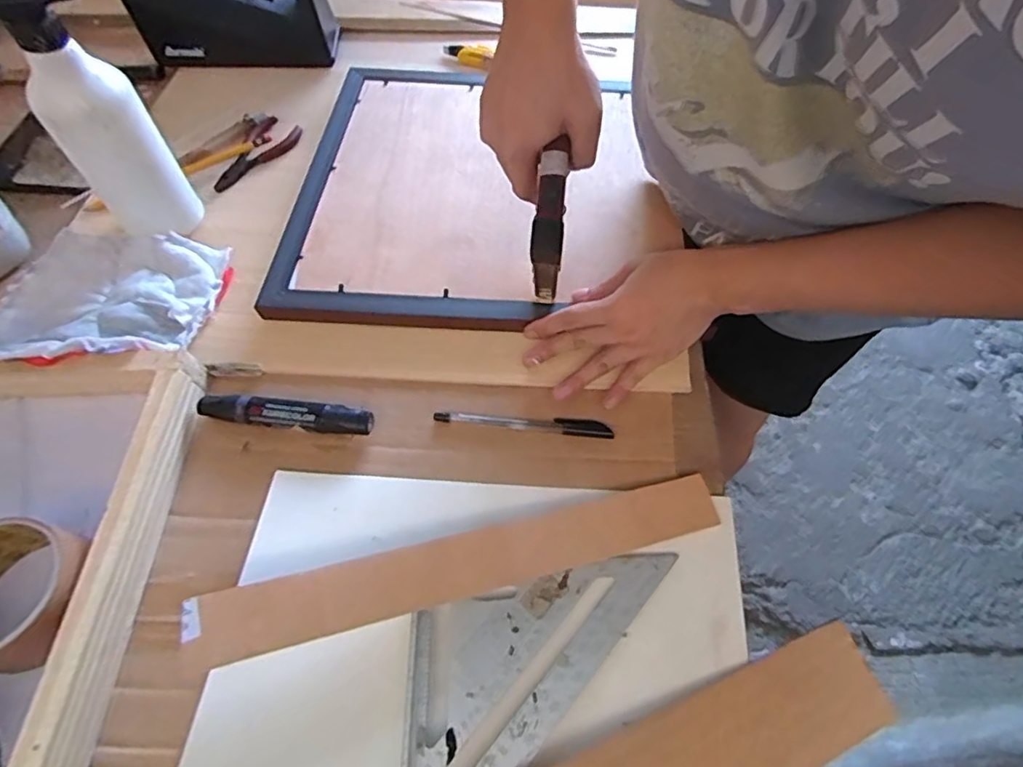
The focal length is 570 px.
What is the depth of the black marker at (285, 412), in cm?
44.4
